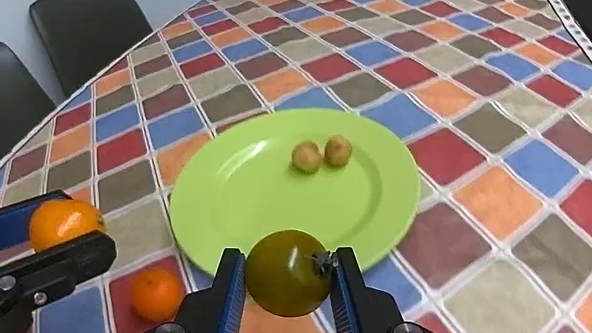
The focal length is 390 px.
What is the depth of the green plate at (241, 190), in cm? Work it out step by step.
Physical size ≈ 21.8 cm
Edges: (171, 194), (418, 186)
Size in the image = √((418 − 171)² + (194 − 186)²) = 247 px
Distance from the camera = focal length × physical size ÷ size in the image = 390 × 21.8 ÷ 247 = 34.4 cm
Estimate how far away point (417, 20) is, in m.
0.637
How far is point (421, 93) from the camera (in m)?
0.453
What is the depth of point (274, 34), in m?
0.661
